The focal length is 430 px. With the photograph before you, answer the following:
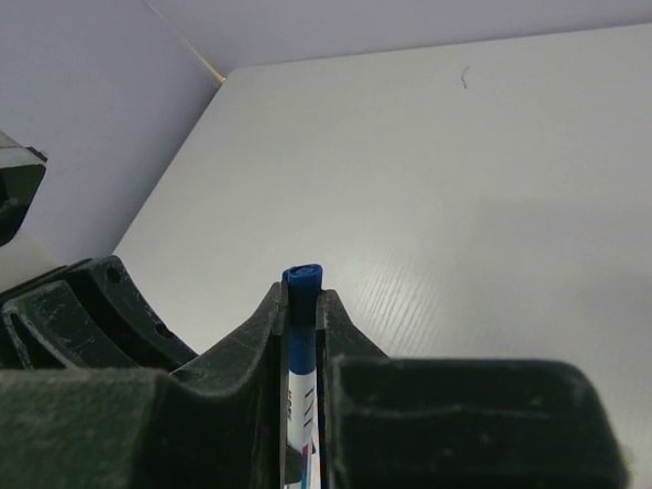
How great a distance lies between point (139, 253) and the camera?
0.666 m

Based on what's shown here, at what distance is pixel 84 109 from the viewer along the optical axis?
2.274 ft

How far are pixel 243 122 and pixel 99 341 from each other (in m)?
0.584

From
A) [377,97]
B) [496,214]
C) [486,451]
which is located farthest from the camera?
[377,97]

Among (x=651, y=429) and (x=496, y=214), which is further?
(x=496, y=214)

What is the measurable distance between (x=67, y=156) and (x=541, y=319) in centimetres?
70.9

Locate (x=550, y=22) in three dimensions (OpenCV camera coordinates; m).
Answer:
(0.241, -0.238, 0.458)

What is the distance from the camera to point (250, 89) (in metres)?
0.739

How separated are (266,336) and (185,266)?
1.716 feet

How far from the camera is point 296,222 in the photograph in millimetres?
521

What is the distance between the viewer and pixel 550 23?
0.460 meters

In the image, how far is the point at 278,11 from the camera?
61.8cm

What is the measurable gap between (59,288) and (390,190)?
36.3 centimetres

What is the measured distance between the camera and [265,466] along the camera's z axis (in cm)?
8.3

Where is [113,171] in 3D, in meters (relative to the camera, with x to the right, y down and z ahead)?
(-0.368, -0.126, 0.746)

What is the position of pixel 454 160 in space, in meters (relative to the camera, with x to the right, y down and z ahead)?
(0.133, -0.087, 0.447)

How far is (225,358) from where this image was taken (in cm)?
8.5

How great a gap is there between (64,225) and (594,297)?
2.419 ft

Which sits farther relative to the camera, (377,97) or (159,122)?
(159,122)

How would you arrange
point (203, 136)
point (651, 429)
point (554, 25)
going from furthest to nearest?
point (203, 136)
point (554, 25)
point (651, 429)

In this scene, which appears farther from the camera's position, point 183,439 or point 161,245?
point 161,245

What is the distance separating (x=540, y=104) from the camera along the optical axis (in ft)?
1.399

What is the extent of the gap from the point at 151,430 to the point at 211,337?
1.583 ft
